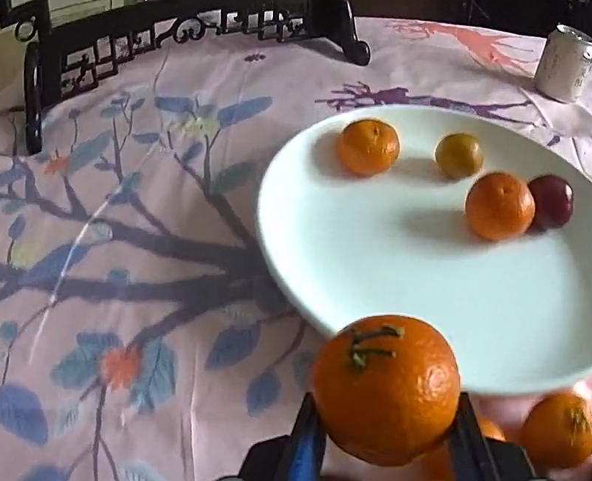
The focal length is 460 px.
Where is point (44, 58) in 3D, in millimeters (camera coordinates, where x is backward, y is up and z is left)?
(-396, 191, 268)

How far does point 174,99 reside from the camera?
0.43 m

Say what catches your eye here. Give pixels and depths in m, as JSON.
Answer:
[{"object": "round white plate", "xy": [385, 278], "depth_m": 0.262}]

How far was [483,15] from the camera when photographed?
1.04 m

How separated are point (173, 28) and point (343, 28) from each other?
197 millimetres

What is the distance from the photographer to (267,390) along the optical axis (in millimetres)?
217

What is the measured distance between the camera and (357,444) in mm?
95

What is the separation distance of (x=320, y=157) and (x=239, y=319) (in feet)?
0.45

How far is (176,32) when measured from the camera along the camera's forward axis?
0.46m

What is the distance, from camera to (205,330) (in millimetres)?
243

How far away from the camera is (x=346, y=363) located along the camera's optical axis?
3.90 inches

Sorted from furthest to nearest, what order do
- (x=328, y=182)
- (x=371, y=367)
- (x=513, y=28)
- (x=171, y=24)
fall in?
(x=513, y=28) → (x=171, y=24) → (x=328, y=182) → (x=371, y=367)

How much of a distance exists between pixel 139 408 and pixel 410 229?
0.20m

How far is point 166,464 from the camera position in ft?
0.62

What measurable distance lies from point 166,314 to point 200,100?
24.8cm

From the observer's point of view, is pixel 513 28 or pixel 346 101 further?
pixel 513 28

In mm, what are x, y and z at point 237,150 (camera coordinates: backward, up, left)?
(-363, 73, 49)

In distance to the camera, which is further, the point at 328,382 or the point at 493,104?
the point at 493,104
